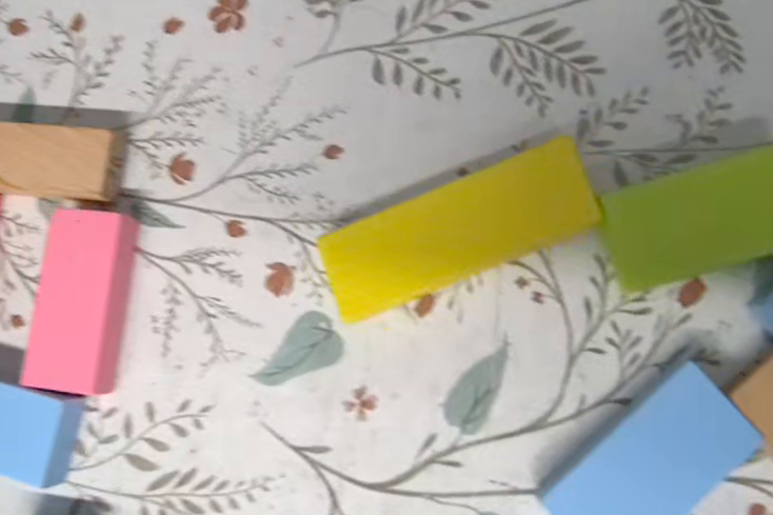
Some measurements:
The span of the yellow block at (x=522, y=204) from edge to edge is three centimetres.
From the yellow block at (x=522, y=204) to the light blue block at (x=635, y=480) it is eight centimetres.
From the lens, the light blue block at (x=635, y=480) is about twenty-one centimetres away.
